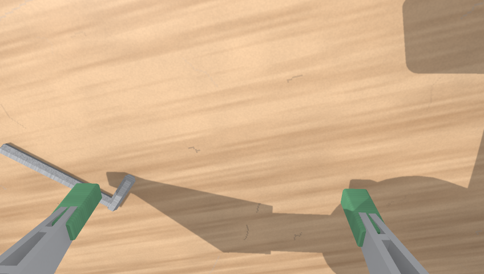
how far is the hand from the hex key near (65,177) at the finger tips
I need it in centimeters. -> About 7cm
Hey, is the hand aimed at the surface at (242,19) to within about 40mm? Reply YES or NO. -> NO
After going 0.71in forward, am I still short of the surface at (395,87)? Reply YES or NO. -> NO
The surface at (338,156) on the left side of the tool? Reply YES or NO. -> NO
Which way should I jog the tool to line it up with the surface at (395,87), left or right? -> Right
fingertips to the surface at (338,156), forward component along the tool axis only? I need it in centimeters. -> About 1cm
